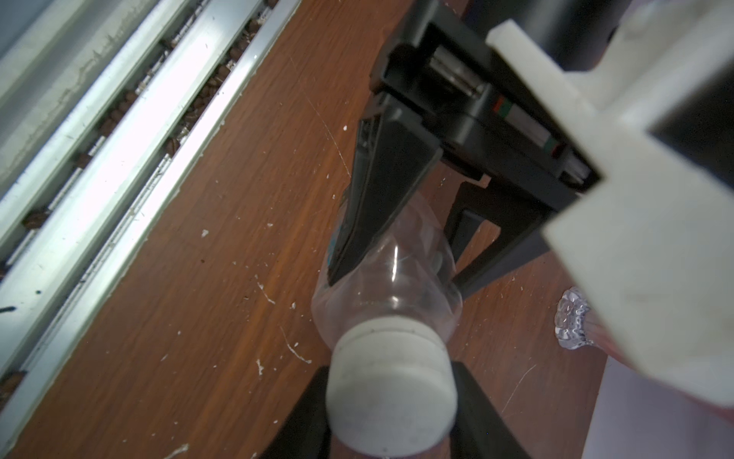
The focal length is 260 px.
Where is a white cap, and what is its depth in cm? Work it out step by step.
Position in the image: (391, 388)
Endpoints: (327, 386), (455, 386)
Size in the image = 455 - 327 = 128 px
Physical size: about 3.9 cm
Distance from the camera = focal length * physical size / size in the image = 260 * 3.9 / 128 = 7.9 cm
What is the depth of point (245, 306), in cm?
19.4
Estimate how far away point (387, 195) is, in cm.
9.6
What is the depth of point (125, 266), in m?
0.160
